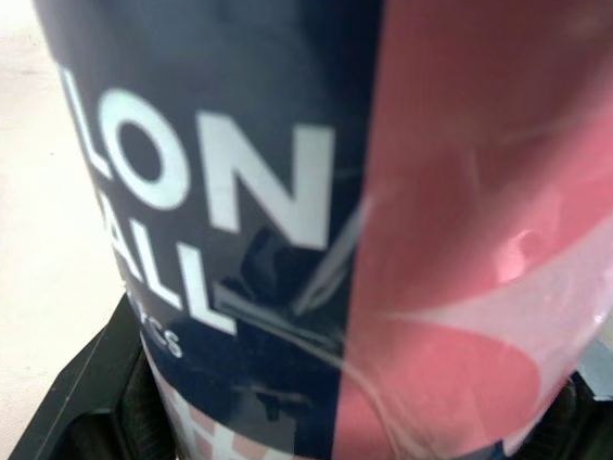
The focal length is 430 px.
Q: Kindly provide the distance between point (562, 449) and point (148, 405). Measure in m. Tell me briefly.
A: Just about 0.063 meters.
Q: depth of point (562, 449)
Measure in m. Tell me briefly.
A: Around 0.063 meters.
Q: distance from camera to point (148, 405) in m? Tell me briefly.
A: Maybe 0.064 meters.
Q: closer to camera: point (56, 224) or point (130, 358)? Tell me briefly.
A: The nearer one is point (130, 358).
Q: Can you tell how far point (179, 452) is from the camera in m? Tell me briefly.
A: Point (179, 452) sits about 0.071 meters away.
Q: Kindly provide the distance between point (130, 358) and point (596, 354). Measure in m. Tell me briefly.
A: 0.071 meters
Q: Quick check: how far is point (179, 452) from point (580, 386) in m? Tell me briefly.
A: It comes to 0.064 meters.
